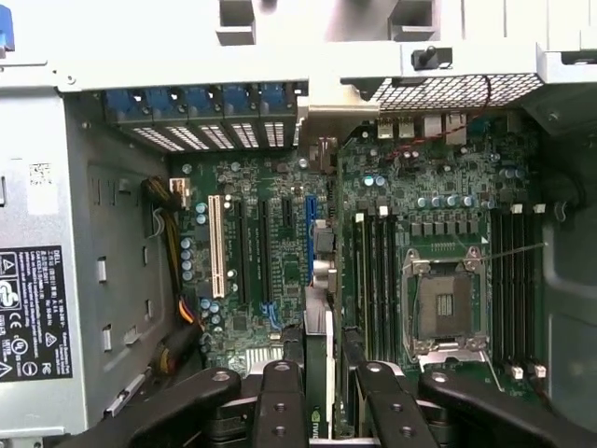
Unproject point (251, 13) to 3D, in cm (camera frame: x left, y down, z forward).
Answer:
(3.9, -18.0, 30.4)

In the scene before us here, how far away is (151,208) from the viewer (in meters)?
0.277

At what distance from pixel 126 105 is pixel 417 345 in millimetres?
290

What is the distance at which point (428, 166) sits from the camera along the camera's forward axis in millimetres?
321

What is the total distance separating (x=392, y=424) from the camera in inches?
3.04

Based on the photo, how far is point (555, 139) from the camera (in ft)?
0.994

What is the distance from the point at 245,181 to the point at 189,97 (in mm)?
126

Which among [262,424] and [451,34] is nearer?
[262,424]

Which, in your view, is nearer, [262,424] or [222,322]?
[262,424]

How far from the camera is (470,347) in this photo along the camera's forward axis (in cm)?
32.2

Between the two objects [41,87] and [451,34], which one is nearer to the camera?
[41,87]

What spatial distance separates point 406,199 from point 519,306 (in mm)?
140

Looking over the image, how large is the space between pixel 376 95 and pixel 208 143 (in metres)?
0.126

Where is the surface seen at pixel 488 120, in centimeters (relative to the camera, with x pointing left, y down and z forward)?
(-16.4, -9.3, 31.3)

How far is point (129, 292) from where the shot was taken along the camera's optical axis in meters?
0.233

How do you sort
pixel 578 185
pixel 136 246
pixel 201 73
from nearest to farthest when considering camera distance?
pixel 201 73 → pixel 136 246 → pixel 578 185

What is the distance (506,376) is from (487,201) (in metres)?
0.160

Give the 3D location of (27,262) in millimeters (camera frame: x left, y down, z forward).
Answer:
(128, 16, 172)

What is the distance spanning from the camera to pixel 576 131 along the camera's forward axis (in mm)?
254

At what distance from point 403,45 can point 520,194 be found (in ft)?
0.714

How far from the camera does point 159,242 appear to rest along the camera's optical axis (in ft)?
0.948

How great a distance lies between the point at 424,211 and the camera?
1.056 ft

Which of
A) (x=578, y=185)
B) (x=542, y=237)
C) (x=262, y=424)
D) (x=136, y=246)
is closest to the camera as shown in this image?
(x=262, y=424)
